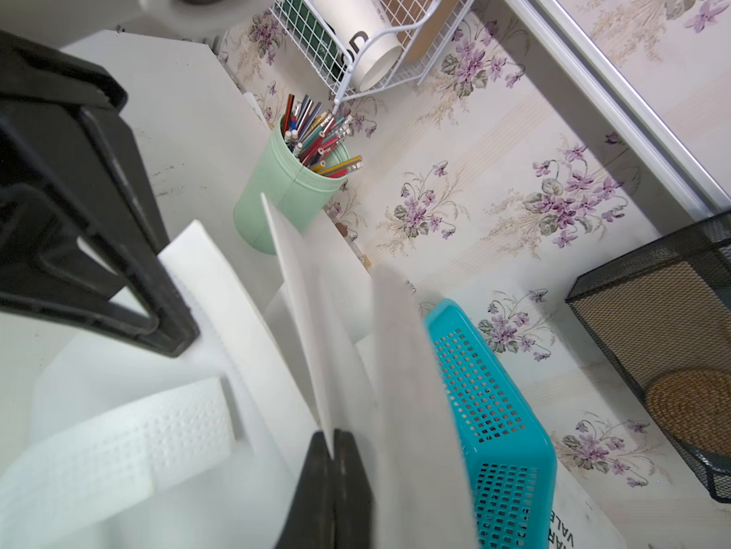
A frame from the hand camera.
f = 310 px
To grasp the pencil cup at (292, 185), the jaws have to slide left.
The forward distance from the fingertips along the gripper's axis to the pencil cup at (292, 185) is 30 centimeters.
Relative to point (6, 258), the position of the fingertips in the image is lower.
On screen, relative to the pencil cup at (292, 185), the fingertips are lower.
